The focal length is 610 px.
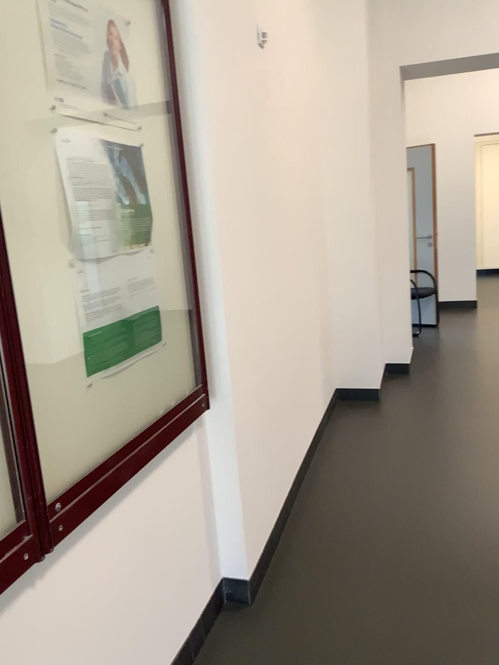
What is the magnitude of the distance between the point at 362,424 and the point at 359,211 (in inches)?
58.6

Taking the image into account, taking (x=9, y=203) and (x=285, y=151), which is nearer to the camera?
(x=9, y=203)

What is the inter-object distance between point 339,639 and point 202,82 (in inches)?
75.5

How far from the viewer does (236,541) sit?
89.8 inches

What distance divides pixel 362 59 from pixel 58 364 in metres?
3.60

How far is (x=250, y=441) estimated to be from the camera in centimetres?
242

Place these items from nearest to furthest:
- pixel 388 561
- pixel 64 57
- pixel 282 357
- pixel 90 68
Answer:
1. pixel 64 57
2. pixel 90 68
3. pixel 388 561
4. pixel 282 357

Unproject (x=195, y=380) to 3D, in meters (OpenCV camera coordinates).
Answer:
(-0.18, 0.17, 2.09)

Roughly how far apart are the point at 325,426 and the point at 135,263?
8.31ft

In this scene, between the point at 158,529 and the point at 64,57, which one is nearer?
the point at 64,57

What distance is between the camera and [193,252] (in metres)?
2.06

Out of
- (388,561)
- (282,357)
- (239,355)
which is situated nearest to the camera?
(239,355)

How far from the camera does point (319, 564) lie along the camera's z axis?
8.24ft

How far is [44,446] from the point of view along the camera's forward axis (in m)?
1.32

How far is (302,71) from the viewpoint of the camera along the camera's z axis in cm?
363

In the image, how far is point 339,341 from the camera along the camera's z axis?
14.4ft

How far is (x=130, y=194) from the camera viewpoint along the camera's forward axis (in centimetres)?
168

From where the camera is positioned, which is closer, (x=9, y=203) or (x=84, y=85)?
(x=9, y=203)

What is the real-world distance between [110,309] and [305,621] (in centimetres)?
136

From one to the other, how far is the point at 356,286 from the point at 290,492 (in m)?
1.84

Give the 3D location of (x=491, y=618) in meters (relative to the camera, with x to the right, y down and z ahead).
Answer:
(0.84, 0.99, 2.11)

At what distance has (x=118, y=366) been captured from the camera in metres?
1.62

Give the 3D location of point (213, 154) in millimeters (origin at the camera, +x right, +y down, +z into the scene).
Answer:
(-123, -606, 2076)
